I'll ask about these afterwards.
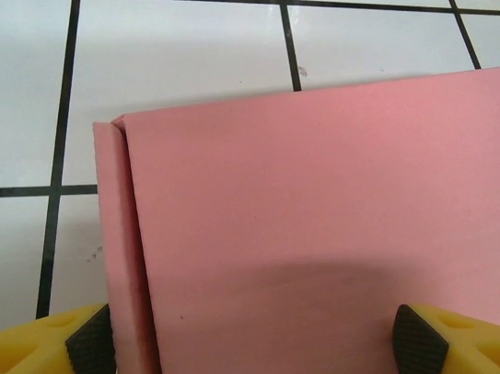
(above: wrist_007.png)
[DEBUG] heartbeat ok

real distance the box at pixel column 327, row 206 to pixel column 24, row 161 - 4.5 inches
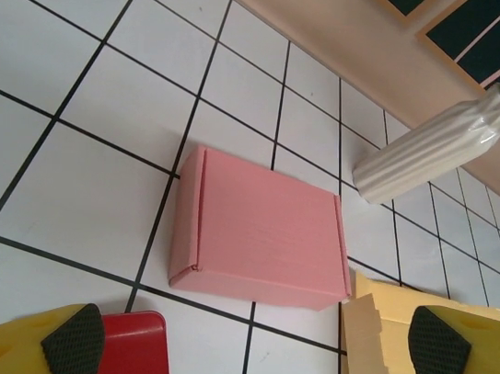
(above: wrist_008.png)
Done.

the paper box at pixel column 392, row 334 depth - 15.1 inches
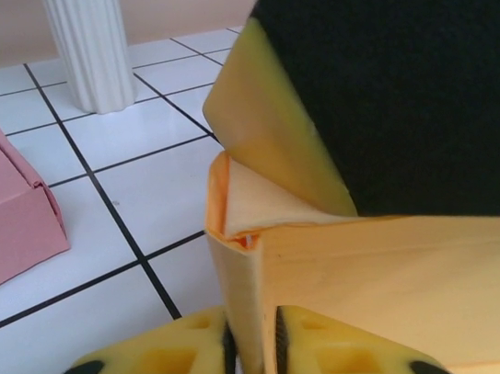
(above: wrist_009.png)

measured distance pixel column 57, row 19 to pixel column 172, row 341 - 12.2 inches
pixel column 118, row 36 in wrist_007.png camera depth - 6.5 inches
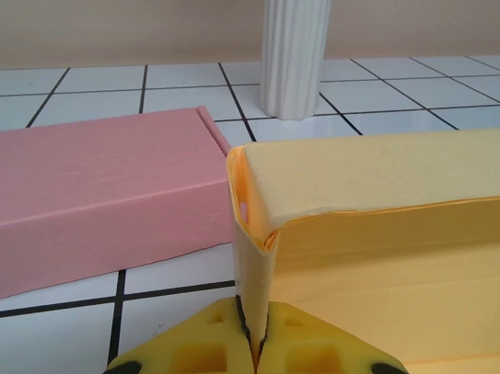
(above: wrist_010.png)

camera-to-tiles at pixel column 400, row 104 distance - 15.7 inches
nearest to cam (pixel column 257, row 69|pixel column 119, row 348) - pixel column 119, row 348
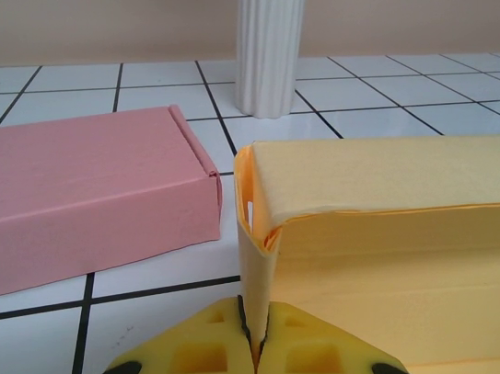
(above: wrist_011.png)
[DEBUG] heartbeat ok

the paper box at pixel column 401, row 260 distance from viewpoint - 4.1 inches
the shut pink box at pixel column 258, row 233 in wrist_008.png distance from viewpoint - 11.2 inches
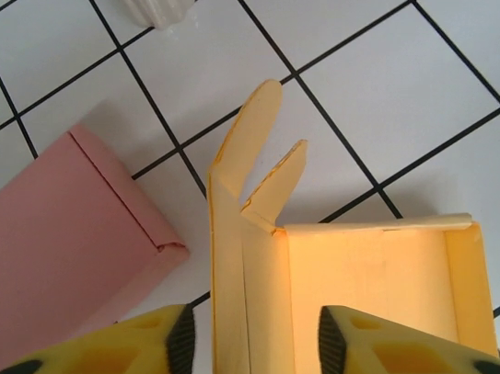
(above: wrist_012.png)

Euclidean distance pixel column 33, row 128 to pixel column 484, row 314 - 13.1 inches
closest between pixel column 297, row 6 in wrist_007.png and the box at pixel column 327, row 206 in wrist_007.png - the box at pixel column 327, row 206 in wrist_007.png
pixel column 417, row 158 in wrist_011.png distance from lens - 3.4 inches
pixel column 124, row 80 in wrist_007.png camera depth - 6.2 inches
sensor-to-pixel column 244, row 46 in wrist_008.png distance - 17.9 inches
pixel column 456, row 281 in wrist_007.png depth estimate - 4.0 inches
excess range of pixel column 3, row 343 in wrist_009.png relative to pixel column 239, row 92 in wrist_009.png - 3.6 inches
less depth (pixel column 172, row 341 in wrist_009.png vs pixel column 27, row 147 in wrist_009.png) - pixel column 172, row 341 in wrist_009.png
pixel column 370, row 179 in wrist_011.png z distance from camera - 3.0 inches
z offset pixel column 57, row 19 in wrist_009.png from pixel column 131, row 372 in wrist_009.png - 9.1 inches
